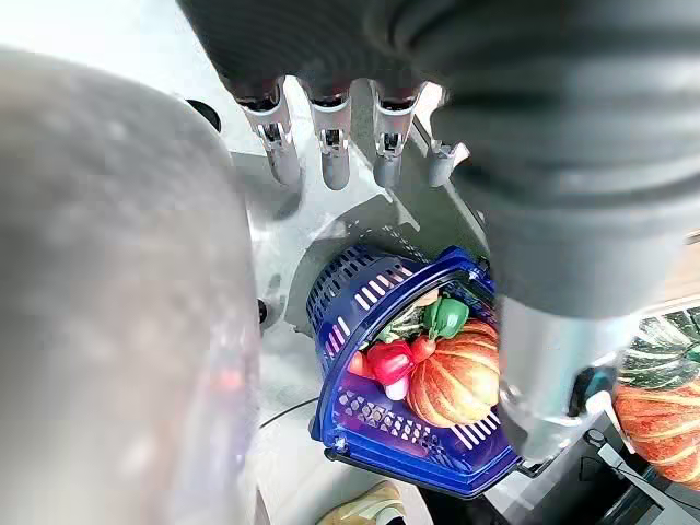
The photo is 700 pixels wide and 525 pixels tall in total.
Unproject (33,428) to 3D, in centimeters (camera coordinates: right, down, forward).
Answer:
(-6.0, 2.7, 6.2)

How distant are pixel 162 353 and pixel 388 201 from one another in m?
0.532

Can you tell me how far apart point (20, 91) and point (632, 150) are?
17.3cm

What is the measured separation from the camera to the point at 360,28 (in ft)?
0.204

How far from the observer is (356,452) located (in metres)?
0.457

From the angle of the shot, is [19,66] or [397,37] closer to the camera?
[397,37]

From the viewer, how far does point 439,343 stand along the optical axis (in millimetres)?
492

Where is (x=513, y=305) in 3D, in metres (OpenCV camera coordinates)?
(0.030, 0.004, 0.066)

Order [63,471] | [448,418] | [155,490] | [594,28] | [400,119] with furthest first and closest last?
[448,418] > [400,119] > [155,490] > [63,471] > [594,28]

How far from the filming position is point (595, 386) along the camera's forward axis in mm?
67

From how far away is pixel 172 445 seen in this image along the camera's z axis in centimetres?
11.9

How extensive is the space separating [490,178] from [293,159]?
13.7 centimetres

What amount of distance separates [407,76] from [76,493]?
11.1 centimetres

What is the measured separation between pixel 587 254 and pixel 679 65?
0.079 ft

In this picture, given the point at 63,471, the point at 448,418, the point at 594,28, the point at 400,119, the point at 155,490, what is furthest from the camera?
the point at 448,418

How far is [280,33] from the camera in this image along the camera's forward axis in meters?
0.070

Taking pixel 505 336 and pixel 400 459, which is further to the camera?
pixel 400 459

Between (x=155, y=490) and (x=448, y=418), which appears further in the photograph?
(x=448, y=418)

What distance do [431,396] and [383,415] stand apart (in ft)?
0.298

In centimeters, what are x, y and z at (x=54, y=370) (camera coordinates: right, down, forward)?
(-6.1, 1.7, 6.7)

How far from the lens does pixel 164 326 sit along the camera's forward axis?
12.3 cm

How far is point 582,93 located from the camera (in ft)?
0.132

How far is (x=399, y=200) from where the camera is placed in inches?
23.94
